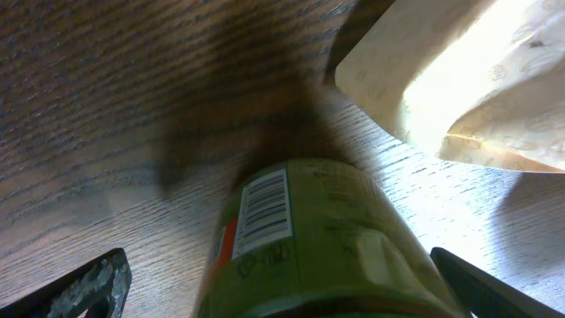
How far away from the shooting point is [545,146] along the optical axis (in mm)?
70

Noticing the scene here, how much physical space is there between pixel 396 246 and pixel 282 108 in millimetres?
53

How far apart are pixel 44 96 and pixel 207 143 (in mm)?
52

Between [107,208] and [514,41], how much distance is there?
0.442ft

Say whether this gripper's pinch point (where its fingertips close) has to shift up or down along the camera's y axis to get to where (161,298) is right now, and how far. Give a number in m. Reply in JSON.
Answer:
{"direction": "down", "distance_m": 0.029}

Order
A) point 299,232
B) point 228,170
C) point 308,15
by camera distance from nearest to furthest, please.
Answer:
point 299,232, point 308,15, point 228,170

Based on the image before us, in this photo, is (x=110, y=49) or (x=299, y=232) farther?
(x=110, y=49)

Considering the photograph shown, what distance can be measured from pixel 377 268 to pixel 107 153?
93 millimetres

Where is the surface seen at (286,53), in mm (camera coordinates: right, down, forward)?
(2, -32, 86)

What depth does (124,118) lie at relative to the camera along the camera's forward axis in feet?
0.31

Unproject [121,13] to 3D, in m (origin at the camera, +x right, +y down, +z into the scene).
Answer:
(-0.045, -0.041, 0.080)

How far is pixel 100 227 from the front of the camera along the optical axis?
11.2 centimetres

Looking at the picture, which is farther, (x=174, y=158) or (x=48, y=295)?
(x=174, y=158)

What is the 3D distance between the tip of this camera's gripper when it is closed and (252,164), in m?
0.04

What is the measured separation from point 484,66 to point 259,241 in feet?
0.22

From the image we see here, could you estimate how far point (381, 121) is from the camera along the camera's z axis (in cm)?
7.6

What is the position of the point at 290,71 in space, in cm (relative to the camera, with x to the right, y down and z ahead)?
(0.3, -2.7, 8.9)

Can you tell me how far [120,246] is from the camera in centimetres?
11.6

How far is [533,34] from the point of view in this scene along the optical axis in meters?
0.06

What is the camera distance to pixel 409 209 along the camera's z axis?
0.11 m

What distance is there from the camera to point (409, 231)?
0.07 meters

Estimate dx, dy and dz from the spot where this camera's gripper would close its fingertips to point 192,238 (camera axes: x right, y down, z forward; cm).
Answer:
(-3.5, -0.3, 2.1)

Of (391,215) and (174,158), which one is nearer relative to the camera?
(391,215)

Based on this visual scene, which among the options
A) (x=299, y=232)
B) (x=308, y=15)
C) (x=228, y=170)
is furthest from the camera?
(x=228, y=170)

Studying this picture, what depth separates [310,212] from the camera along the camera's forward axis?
0.07 m

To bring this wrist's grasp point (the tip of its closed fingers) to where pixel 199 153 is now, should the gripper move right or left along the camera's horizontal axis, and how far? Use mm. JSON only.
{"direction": "left", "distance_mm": 28}
